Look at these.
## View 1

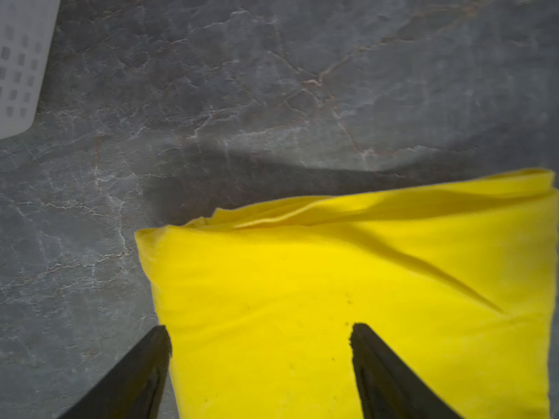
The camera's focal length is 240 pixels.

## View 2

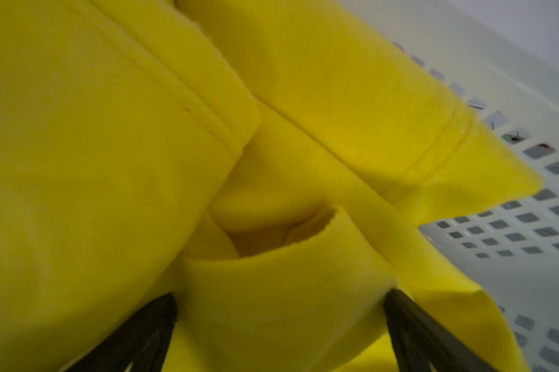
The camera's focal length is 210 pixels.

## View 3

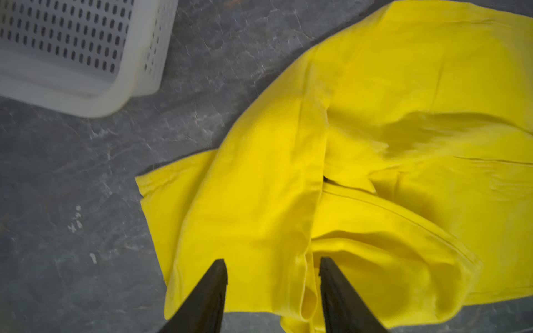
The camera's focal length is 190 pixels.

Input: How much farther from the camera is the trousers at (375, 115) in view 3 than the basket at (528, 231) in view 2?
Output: 137 millimetres
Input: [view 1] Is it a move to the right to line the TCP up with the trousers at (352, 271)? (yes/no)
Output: yes
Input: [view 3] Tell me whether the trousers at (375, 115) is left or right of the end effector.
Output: right
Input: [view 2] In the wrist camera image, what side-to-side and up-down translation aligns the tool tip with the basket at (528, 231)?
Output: 141 millimetres right, 12 millimetres up
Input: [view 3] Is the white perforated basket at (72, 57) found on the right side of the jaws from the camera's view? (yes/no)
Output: no
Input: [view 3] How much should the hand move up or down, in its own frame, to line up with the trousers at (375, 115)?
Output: 29 millimetres up
